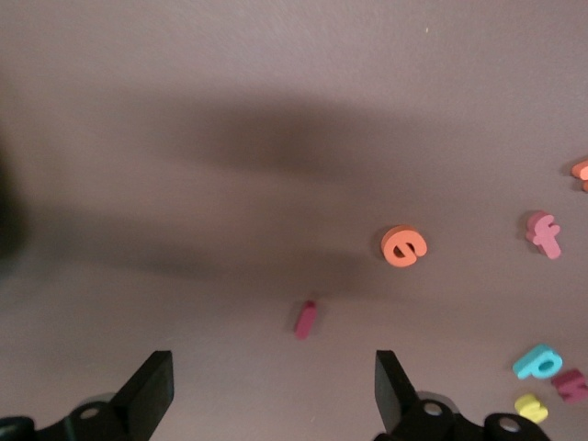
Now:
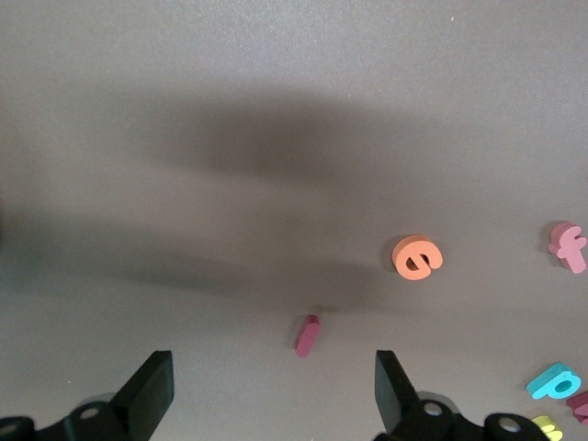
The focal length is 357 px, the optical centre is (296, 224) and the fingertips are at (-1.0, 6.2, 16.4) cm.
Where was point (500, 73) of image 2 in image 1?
[472, 77]
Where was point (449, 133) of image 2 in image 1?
[429, 132]
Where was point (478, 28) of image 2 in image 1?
[450, 38]
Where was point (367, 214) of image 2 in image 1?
[358, 206]
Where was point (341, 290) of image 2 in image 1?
[335, 277]
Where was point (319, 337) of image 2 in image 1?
[316, 321]
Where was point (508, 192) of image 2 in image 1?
[486, 184]
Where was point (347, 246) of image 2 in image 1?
[340, 236]
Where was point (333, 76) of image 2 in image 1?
[321, 84]
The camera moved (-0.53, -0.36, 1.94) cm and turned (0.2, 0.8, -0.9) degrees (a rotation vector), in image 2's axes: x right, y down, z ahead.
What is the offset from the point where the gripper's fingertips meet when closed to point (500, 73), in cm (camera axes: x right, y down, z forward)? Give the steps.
Match in image 1: (472, 77)
Lens distortion: small
Corrected for the turn = (472, 77) rotated by (-0.2, -0.8, 0.9) degrees = (468, 82)
Shift in x = 468 - 500 = -32 px
Pixels from centre = 468 - 296 = 172 px
Depth = (focal length · move right - pixels from centre · move ahead) / shift = (357 · (-0.53) - 172 · 1.94) / (-32) = (-189.21 - 333.68) / (-32) = -522.89 / (-32) = 16.3 cm
Right of the camera = (x - centre x) · depth / focal length = (500 - 296) · 16.3 / 357 = 9.3 cm
Down from the camera = (y - centre y) · depth / focal length = (73 - 224) · 16.3 / 357 = -6.9 cm
Offset = (right, down, depth) - fingertips = (9.3, -6.9, 16.3) - (-1.0, 6.2, 16.4) = (10.3, -13.1, -0.1) cm
Between the fingers? no
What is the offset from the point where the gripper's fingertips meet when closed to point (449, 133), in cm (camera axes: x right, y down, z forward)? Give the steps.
Match in image 1: (429, 132)
Lens distortion: small
Corrected for the turn = (429, 132) rotated by (-0.2, -0.8, 0.9) degrees = (425, 136)
Shift in x = 425 - 449 = -24 px
Pixels from centre = 425 - 296 = 129 px
Depth = (focal length · move right - pixels from centre · move ahead) / shift = (357 · (-0.53) - 129 · 1.94) / (-24) = (-189.21 - 250.26) / (-24) = -439.47 / (-24) = 18.3 cm
Right of the camera = (x - centre x) · depth / focal length = (449 - 296) · 18.3 / 357 = 7.8 cm
Down from the camera = (y - centre y) · depth / focal length = (133 - 224) · 18.3 / 357 = -4.7 cm
Offset = (right, down, depth) - fingertips = (7.8, -4.7, 18.3) - (-1.0, 6.2, 16.4) = (8.8, -10.9, 1.9) cm
Between the fingers? no
